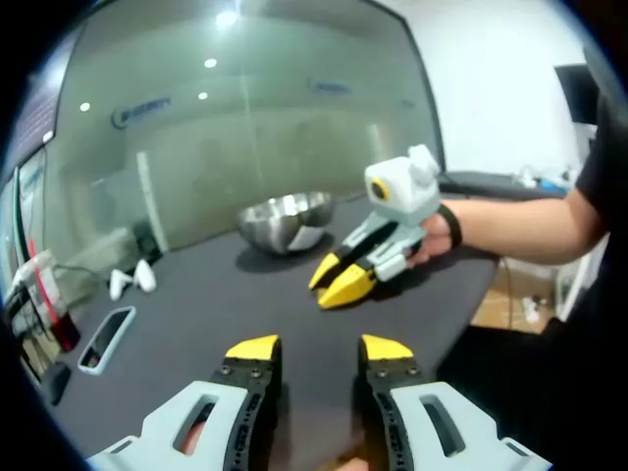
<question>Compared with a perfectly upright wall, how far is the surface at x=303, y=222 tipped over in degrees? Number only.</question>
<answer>15</answer>
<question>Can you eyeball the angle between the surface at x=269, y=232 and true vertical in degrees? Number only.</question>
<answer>15</answer>
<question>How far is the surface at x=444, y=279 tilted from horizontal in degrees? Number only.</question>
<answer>0</answer>
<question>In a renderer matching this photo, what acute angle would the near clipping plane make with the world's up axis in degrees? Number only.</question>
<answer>19</answer>
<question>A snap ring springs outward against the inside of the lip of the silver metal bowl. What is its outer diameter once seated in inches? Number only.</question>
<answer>7</answer>
